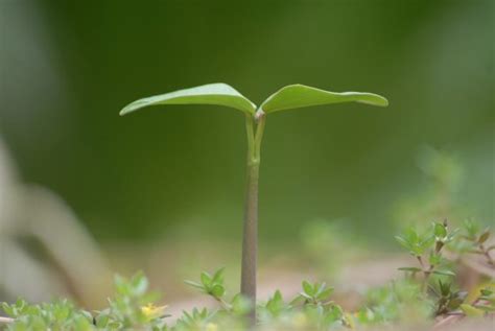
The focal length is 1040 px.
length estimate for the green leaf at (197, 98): 0.031 metres
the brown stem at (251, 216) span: 0.053 metres
